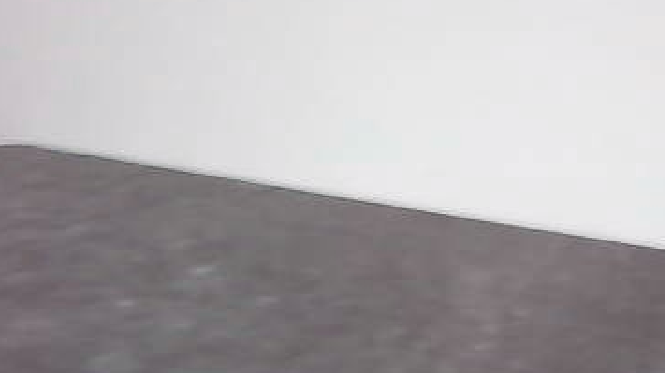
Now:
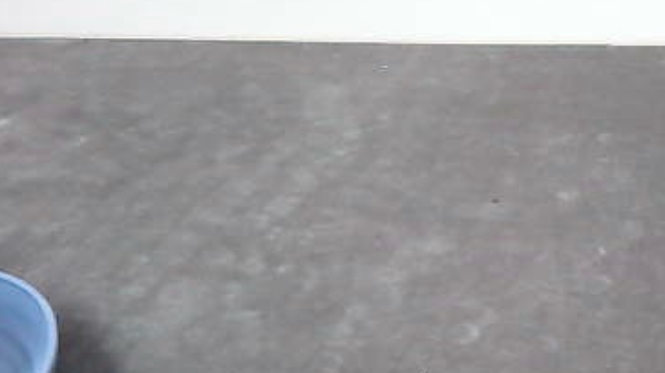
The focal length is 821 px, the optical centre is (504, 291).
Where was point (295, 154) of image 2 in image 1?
[441, 344]
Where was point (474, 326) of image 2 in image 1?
out of view
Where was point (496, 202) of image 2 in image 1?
out of view
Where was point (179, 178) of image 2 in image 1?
[343, 355]
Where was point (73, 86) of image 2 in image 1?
[262, 240]
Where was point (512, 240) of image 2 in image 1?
out of view
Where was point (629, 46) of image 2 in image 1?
out of view
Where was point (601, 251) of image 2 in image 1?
out of view
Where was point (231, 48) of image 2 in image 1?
[395, 215]
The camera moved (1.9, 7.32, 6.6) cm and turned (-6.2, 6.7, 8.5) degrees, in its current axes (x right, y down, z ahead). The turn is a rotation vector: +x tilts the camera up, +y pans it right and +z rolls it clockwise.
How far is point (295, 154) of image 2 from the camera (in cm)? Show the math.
Match in image 1: (441, 344)
Lens distortion: small
Corrected for the turn = (441, 344) rotated by (6.2, -6.7, -8.5) degrees = (346, 271)
Parallax in y = 271 - 154 = 117 px
Pixels from centre = 271 - 291 = -20 px
Depth = (focal length * move down - pixels from centre * move ahead) / parallax = (821 * 7.32 - (-20) * 6.6) / 117 = (6009.72 - (-132)) / 117 = 6141.72 / 117 = 52.5 cm
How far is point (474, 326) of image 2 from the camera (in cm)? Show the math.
Match in image 1: out of view, so can't triangulate
Depth by eye: about 36.1 cm
